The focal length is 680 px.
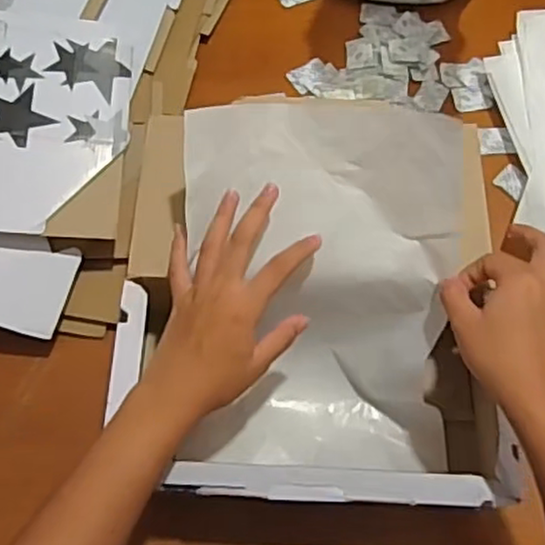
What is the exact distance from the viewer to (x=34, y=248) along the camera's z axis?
1.877ft

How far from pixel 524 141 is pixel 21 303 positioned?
1.587 ft

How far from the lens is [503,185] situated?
65.0cm

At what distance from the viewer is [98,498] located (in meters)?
0.405

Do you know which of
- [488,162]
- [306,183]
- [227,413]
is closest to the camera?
[306,183]

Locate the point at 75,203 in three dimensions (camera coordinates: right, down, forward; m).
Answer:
(-0.167, -0.060, 0.567)

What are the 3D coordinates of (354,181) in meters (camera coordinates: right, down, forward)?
(0.060, -0.069, 0.498)

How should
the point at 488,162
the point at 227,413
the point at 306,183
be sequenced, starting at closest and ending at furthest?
the point at 306,183
the point at 227,413
the point at 488,162

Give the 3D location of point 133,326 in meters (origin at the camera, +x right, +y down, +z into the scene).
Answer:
(-0.103, 0.038, 0.508)

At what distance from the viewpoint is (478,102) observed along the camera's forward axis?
0.681m

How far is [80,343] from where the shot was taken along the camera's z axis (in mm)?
603

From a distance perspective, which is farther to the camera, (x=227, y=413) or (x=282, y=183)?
(x=227, y=413)

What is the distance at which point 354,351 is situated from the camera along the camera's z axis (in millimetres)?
579

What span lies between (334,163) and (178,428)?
0.214 meters

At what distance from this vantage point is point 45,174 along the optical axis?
1.842 feet

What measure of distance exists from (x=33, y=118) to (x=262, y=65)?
253mm

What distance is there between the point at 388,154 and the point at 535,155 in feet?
0.751

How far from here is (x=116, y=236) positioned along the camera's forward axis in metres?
0.593

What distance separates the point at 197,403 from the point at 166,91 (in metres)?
0.350

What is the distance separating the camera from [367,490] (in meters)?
0.475

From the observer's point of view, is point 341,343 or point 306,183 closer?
point 306,183

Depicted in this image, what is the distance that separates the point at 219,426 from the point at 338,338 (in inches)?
4.70
